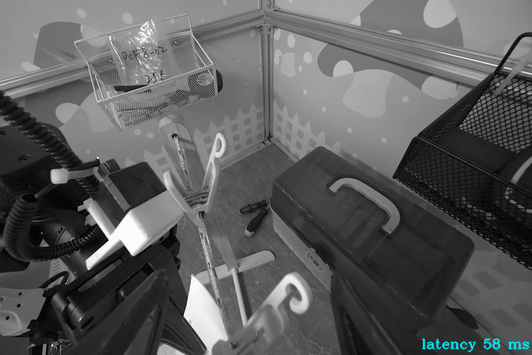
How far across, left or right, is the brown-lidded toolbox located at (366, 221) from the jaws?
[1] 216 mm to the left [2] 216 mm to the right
2
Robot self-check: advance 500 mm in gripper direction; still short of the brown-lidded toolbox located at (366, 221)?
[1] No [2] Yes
1
